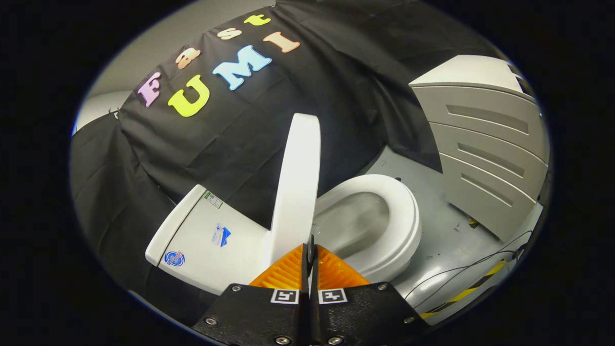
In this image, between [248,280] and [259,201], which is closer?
[248,280]

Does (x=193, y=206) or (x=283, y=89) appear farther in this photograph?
(x=283, y=89)

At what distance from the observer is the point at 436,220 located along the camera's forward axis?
0.549m

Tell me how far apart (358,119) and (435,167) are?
2.036ft

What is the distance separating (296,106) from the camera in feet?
3.050

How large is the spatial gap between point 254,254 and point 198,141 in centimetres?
84.5

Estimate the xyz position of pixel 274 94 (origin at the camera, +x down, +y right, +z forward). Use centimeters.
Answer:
(-54.7, -20.5, 87.9)

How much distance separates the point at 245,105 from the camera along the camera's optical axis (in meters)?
0.864

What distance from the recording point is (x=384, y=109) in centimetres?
95.3

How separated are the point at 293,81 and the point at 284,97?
139 millimetres

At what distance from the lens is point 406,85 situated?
694mm

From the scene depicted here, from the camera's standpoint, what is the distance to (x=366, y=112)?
3.385ft

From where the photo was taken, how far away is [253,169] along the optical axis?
98.2 cm

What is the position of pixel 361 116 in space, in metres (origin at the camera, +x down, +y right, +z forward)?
(-0.448, 0.372, 1.037)

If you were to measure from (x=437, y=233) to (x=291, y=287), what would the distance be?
2.433 feet

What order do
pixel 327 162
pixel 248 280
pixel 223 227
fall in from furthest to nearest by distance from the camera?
pixel 327 162
pixel 223 227
pixel 248 280

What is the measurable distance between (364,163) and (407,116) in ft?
1.637

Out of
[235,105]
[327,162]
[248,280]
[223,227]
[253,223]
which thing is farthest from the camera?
[327,162]

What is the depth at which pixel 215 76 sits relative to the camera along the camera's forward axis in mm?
756

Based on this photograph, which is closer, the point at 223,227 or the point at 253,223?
the point at 223,227

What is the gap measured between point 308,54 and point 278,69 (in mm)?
249

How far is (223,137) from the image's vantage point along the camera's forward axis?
0.889m

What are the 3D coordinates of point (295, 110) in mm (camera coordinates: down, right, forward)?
(-437, -73, 935)
